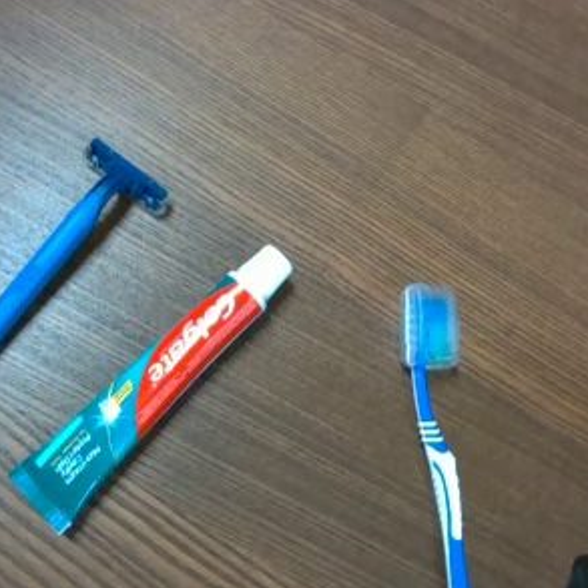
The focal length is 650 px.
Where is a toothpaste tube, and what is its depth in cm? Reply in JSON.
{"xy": [59, 476], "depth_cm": 26.1}
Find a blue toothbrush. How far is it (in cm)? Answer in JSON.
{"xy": [428, 302], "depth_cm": 28.4}
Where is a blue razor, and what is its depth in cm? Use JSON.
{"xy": [125, 181], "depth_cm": 28.0}
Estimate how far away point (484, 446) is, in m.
0.289
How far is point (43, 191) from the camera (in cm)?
28.8
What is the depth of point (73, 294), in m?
0.283
